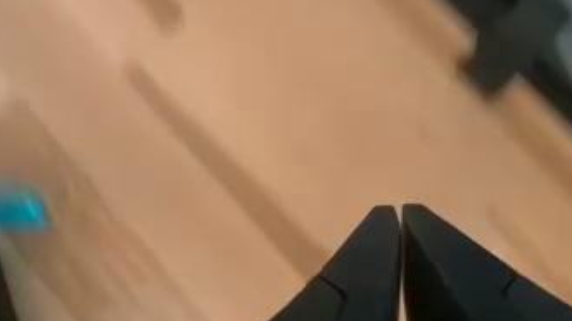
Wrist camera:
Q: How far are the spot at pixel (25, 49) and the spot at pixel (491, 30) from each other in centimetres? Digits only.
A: 23.6
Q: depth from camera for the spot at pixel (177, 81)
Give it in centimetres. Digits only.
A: 28.5
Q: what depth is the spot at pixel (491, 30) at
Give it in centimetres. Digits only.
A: 27.5
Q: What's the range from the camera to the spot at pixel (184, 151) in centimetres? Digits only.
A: 28.1
